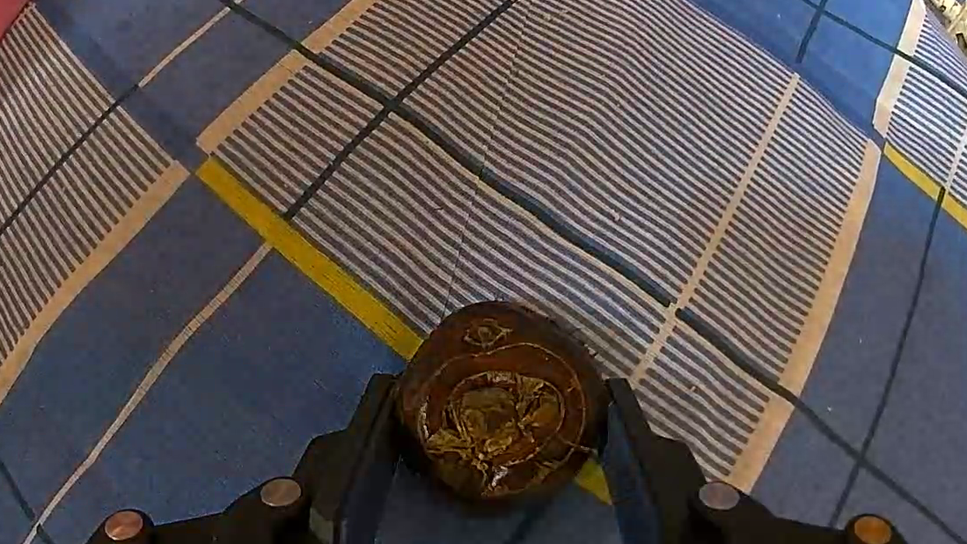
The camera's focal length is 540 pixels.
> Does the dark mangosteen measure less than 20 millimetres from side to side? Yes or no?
no
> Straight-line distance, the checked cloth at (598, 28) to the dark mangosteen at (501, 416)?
Approximately 128 millimetres.
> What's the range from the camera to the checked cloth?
I'd say 167 millimetres.
